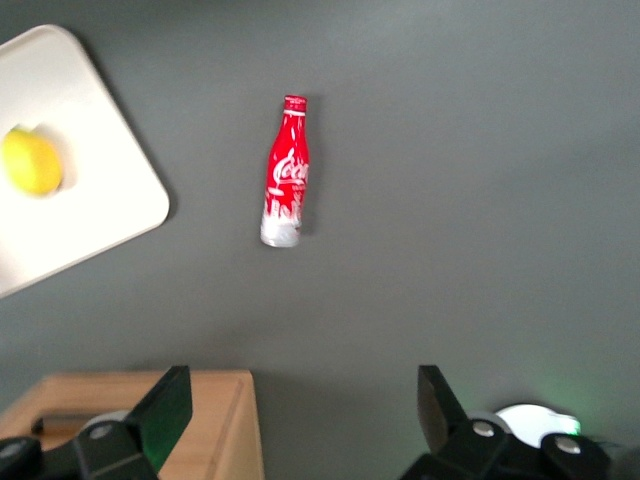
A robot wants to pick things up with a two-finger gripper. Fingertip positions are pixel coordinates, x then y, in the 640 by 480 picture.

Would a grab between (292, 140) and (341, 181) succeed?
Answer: No

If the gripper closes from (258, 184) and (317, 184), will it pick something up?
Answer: Yes

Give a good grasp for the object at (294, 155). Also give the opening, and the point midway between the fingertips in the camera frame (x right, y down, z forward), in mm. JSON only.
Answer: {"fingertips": [[260, 167], [315, 175]], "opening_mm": 71, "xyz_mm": [-46, -88, 492]}

